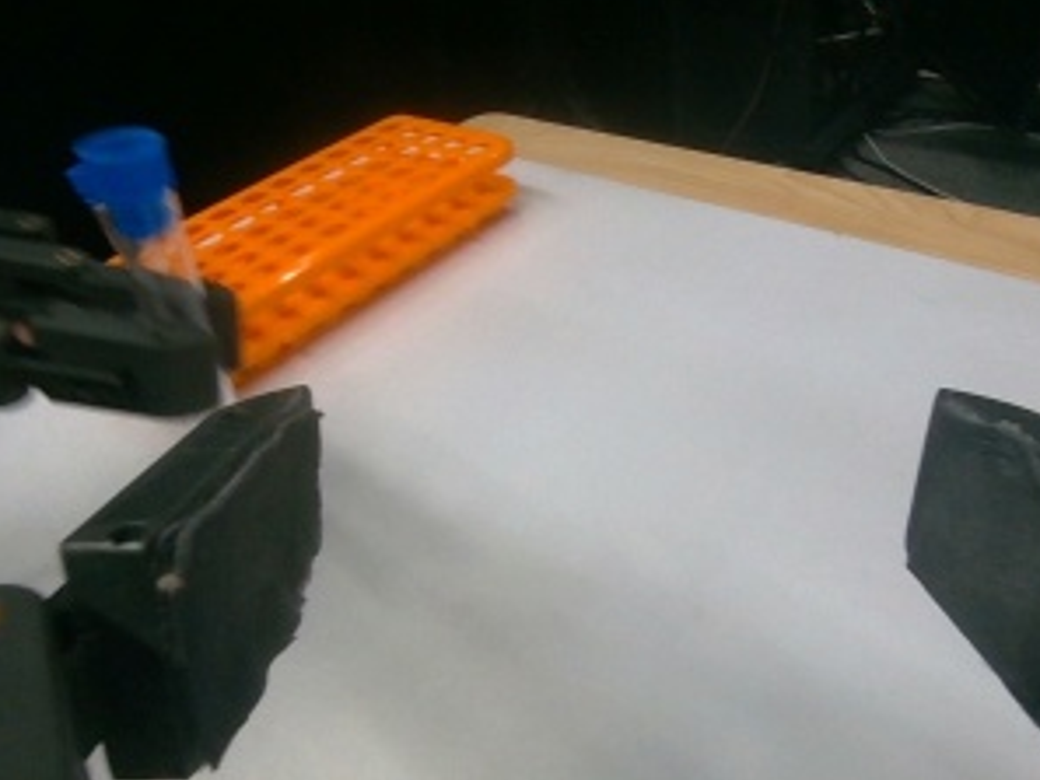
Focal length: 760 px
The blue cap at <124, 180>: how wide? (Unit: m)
0.017
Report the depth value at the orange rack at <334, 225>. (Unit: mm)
430
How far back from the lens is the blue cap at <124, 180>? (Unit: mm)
157
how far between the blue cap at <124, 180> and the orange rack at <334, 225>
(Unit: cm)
27.9
